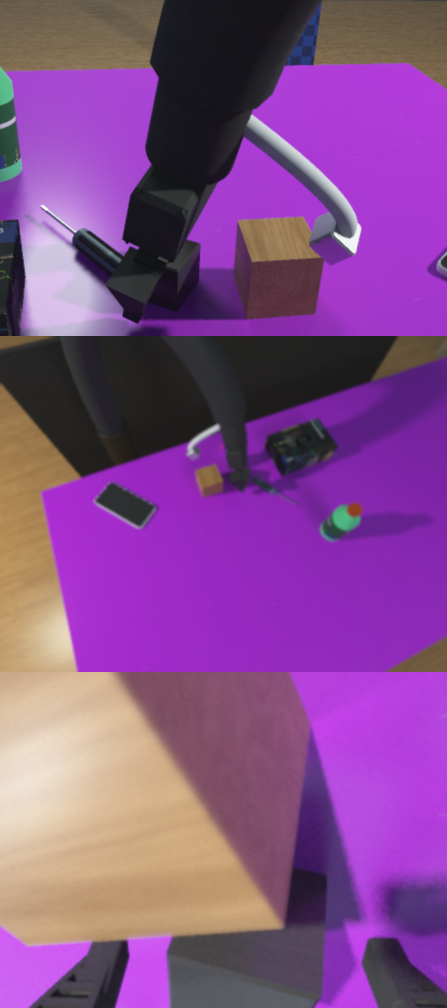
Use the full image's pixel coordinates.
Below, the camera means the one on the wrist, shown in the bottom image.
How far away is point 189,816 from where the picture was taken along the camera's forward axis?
4.2 centimetres

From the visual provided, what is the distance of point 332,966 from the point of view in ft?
0.562

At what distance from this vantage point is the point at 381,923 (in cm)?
14.1

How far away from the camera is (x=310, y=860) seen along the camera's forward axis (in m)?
0.126

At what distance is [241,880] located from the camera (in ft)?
0.158

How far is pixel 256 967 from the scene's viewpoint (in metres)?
0.105

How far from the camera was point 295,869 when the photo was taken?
0.129 meters

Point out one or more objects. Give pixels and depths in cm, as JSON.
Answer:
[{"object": "cube", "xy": [256, 970], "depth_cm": 10.5}]
